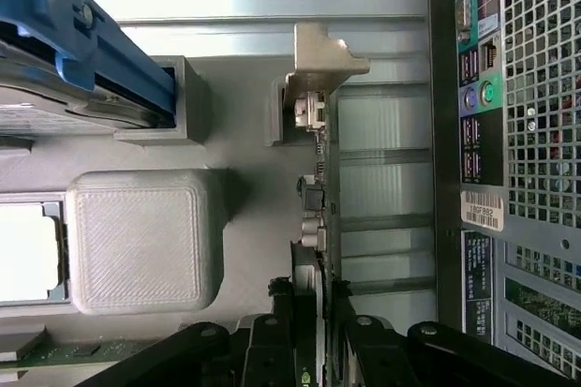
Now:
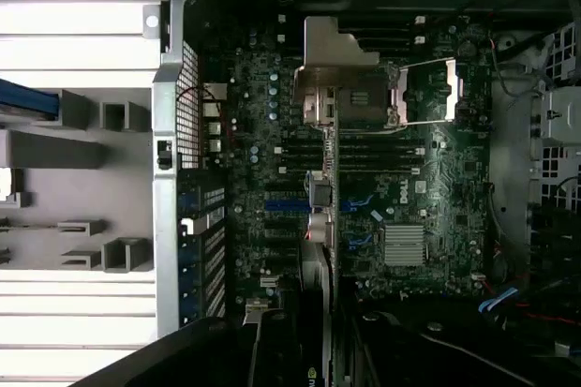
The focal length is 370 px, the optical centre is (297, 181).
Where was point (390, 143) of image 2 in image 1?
out of view
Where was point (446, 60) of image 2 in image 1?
out of view
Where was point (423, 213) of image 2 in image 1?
out of view
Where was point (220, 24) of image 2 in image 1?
out of view
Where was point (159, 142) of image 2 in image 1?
out of view
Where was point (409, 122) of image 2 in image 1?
out of view
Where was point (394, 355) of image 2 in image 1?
on the gripper
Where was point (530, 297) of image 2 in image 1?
out of view
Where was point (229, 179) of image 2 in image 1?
hidden
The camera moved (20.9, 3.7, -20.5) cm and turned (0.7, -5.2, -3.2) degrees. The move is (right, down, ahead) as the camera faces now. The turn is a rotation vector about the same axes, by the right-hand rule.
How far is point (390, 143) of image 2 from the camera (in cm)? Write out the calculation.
In image 1: out of view, so can't triangulate
Depth: about 39.6 cm
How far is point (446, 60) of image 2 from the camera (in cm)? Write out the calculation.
In image 1: out of view, so can't triangulate
Depth: about 34.9 cm
